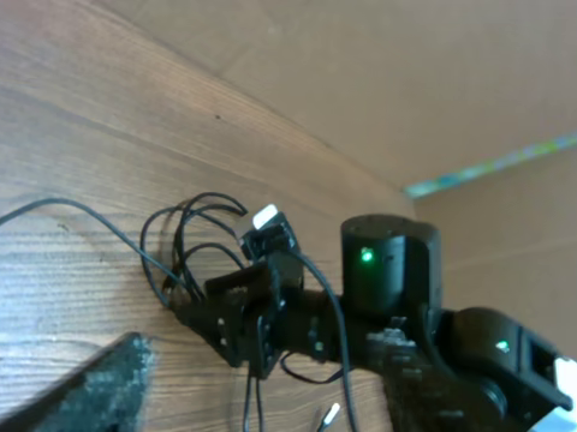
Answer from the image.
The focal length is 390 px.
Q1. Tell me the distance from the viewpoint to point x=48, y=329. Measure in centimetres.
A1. Approximately 29.7 cm

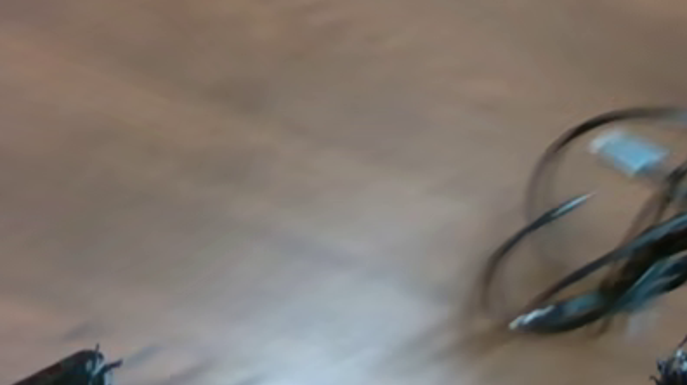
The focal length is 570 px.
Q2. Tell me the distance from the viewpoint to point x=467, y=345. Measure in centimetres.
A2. Approximately 37.6 cm

